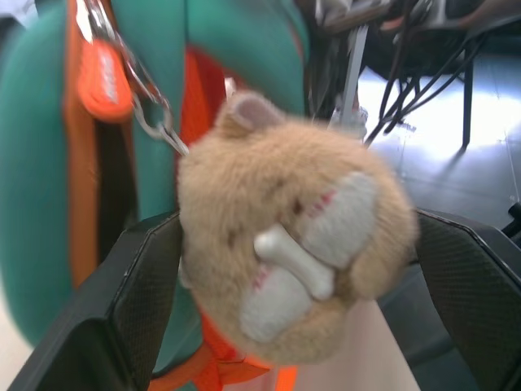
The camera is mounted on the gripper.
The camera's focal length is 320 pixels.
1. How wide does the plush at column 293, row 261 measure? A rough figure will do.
63 mm.
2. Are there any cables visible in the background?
Yes, dark cables.
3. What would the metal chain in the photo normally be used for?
It is normally used to attach a keyring or charm to something like a bag.
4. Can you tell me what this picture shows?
A fuzzy tan plush toy with a small white bone shape hangs by a chain between two dark gripper fingers, next to a teal and orange bag-like item.
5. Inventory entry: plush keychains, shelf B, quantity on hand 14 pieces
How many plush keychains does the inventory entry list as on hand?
14 pieces
